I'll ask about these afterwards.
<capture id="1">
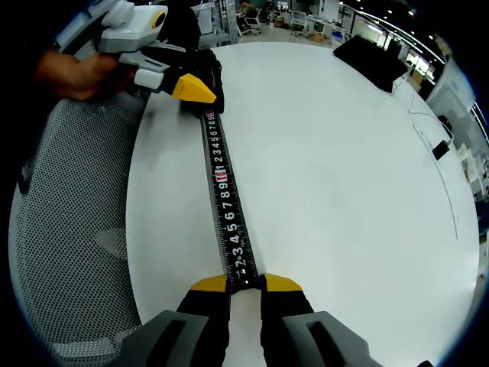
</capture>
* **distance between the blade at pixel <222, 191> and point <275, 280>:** 0.083 m.
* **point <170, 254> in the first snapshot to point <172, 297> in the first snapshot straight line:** 0.043 m.
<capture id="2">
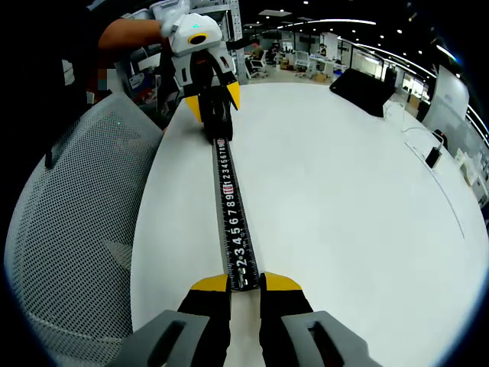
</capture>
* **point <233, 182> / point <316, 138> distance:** 0.164 m.
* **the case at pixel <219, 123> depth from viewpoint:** 0.229 m.
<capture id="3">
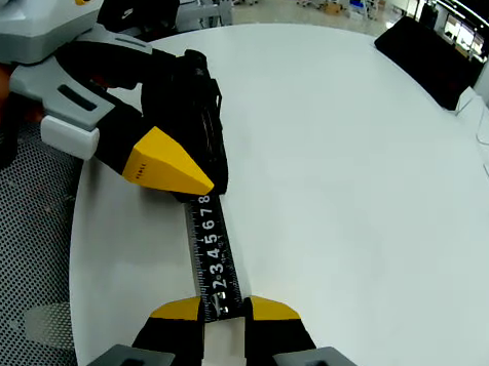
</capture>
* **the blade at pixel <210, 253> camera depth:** 0.116 m.
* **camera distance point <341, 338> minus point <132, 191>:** -0.058 m.
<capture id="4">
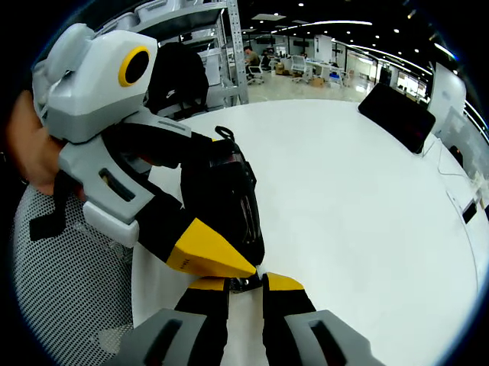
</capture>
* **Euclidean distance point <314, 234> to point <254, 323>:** 0.100 m.
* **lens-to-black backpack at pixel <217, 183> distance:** 0.095 m.
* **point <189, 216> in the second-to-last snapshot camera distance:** 0.142 m.
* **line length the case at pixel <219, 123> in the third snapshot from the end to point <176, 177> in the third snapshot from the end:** 0.103 m.
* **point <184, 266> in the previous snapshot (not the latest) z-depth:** 0.135 m.
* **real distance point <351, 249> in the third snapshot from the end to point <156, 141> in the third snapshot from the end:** 0.386 m.
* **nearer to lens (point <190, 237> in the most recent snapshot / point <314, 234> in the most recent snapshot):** Point <190, 237> in the most recent snapshot.
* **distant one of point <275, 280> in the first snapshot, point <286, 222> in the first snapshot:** Point <286, 222> in the first snapshot.
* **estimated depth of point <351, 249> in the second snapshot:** 0.129 m.
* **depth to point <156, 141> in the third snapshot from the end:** 0.301 m.
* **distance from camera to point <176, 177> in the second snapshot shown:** 0.208 m.
